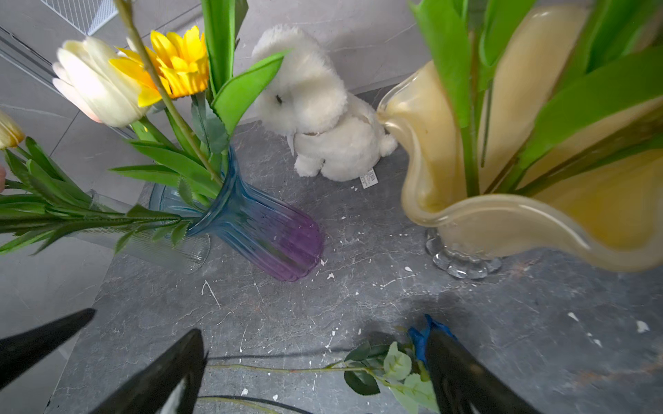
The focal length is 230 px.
In order to align with the blue-purple vase located at (x=258, y=229), should the arm translate left or right? Format: JSON
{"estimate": "left"}

By how much should the gripper move forward to bring its tips level with the blue-purple vase located at (x=258, y=229) in inches? Format: JSON
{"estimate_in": 6.2}

